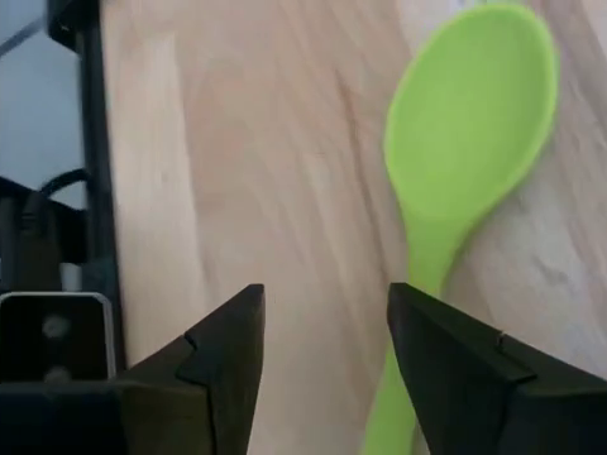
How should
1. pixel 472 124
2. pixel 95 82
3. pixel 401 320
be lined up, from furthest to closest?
pixel 95 82 > pixel 472 124 > pixel 401 320

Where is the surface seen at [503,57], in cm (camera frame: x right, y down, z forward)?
(5.5, -4.7, 11.5)

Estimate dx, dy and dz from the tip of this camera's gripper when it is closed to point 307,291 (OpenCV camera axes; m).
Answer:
(-0.005, 0.003, 0.033)

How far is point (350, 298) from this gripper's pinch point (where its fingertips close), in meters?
0.029

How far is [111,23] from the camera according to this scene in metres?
0.207

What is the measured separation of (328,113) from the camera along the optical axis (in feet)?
0.489

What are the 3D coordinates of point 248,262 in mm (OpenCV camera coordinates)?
(-21, 13, 154)

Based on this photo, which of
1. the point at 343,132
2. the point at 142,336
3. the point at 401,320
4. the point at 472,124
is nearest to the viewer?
the point at 401,320

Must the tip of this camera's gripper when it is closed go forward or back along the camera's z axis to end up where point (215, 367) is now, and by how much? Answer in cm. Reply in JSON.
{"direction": "back", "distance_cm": 4.8}

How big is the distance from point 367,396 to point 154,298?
96 millimetres

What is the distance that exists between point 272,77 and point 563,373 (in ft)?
0.450

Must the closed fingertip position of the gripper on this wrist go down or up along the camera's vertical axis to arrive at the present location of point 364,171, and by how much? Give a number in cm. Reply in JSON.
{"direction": "up", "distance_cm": 3.9}

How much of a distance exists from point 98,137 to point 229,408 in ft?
0.581

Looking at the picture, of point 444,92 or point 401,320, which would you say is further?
point 444,92

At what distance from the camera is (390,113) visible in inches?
5.14

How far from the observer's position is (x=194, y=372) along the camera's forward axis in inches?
2.36

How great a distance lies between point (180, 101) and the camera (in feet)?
0.588

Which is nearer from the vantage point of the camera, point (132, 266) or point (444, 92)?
point (444, 92)

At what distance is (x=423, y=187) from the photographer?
12.3cm

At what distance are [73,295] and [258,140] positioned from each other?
93 mm

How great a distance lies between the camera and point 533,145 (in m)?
0.110

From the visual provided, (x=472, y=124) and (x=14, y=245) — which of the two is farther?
(x=14, y=245)

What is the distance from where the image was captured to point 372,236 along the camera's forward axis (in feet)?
0.447

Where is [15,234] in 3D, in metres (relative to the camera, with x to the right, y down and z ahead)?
(-0.114, 0.003, 0.157)

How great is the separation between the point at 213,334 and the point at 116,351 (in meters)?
0.110

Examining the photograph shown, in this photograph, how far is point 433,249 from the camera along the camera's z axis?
0.396ft

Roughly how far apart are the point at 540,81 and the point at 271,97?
3.58 inches
